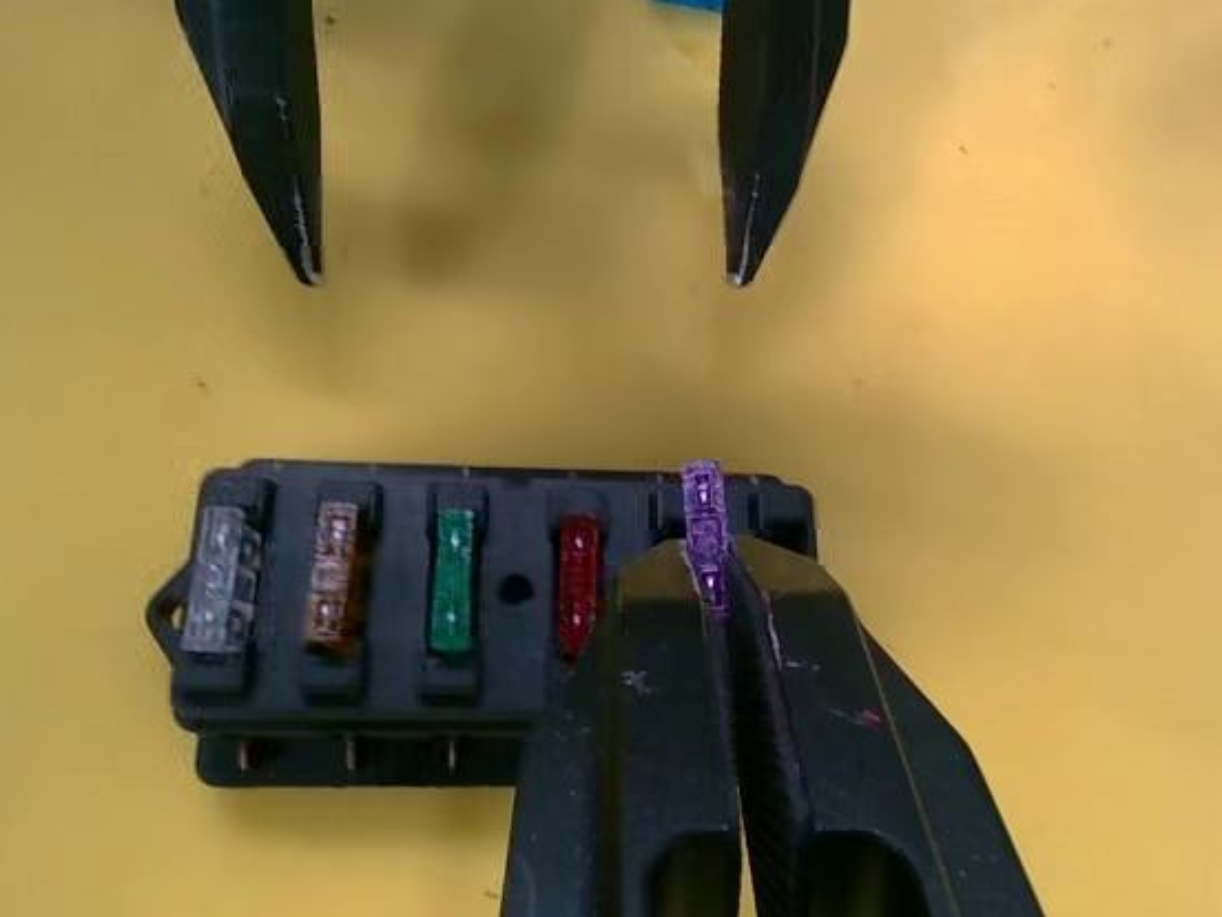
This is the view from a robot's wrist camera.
- Distance from the purple fuse at (705, 517) to the red fuse at (578, 583)? [millimetres] A rough figure will do. Don't use digits.
- twenty-three millimetres
- Roughly how far is the grey fuse at (220, 579) from the green fuse at (448, 583) in the actual scene? [millimetres] A rough figure will do. Don't use digits.
- thirty millimetres
